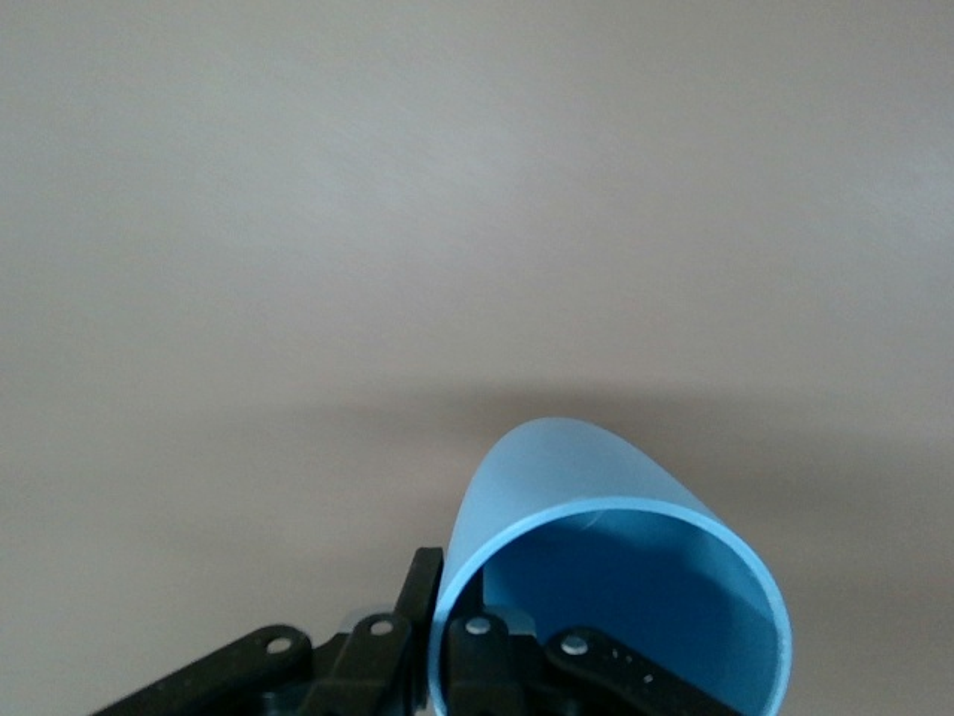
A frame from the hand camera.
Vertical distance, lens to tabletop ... 316 mm
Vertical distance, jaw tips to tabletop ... 167 mm
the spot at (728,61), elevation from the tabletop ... 0 mm
